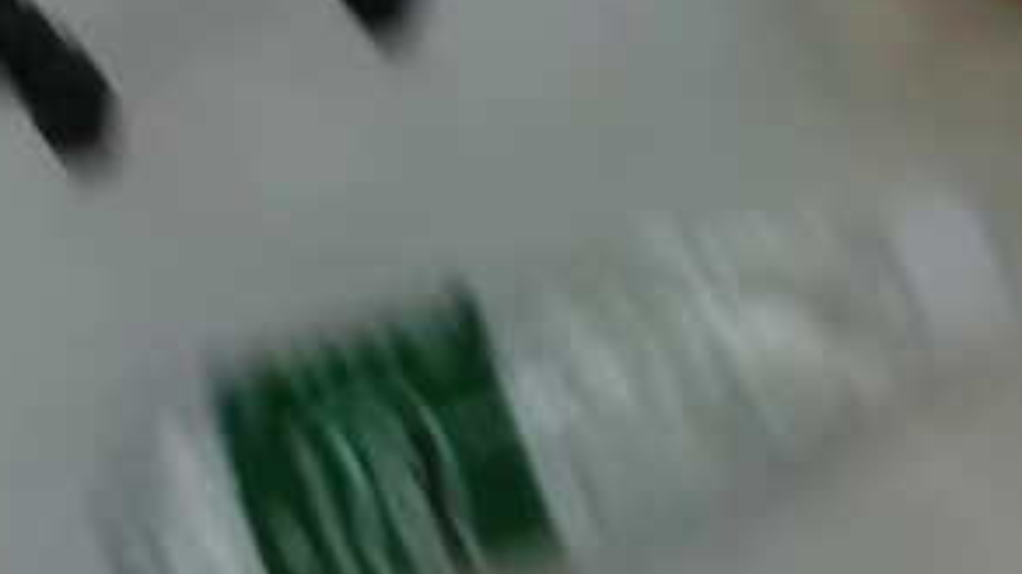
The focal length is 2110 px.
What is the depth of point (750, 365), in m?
0.411
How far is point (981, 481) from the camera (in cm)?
41.8
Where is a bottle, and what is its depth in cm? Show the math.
Location: (358, 470)
Edges: (111, 550), (1001, 279)
Size in the image = sqrt((1001 - 111)^2 + (550 - 279)^2) = 930 px
Physical size ≈ 18.4 cm
Distance from the camera = focal length * physical size / size in the image = 2110 * 18.4 / 930 = 41.7 cm
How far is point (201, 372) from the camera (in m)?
0.500
